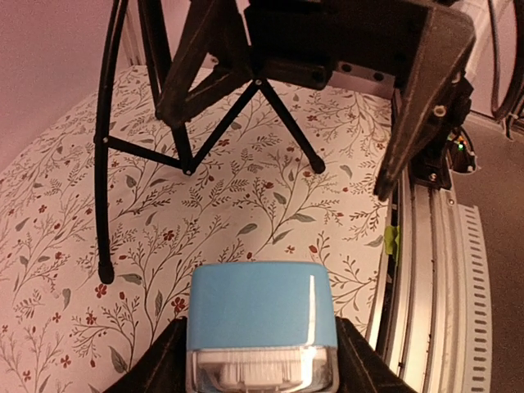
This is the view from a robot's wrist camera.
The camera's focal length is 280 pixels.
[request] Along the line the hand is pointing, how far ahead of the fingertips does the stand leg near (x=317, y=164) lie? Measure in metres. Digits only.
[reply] 0.286
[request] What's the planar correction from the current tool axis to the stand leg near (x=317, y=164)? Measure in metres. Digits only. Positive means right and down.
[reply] [0.075, 0.036]
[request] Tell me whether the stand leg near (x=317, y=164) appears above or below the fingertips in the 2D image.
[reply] above
